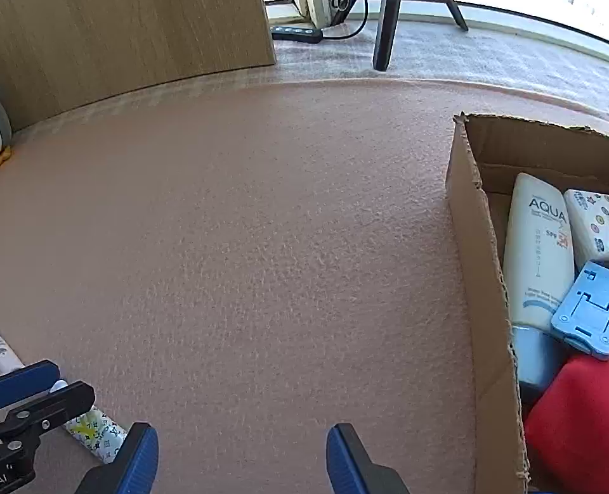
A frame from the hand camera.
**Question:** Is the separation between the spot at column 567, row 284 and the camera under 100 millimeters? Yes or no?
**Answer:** No.

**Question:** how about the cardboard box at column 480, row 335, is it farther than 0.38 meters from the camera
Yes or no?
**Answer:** No.

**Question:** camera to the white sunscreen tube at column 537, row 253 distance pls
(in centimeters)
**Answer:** Approx. 18.7 centimeters.

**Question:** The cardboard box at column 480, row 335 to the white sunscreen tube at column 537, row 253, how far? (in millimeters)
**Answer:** Approx. 58 millimeters.

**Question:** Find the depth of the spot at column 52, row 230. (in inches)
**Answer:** Approx. 11.5 inches.

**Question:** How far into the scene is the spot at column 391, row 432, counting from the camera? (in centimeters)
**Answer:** Approx. 17.5 centimeters.

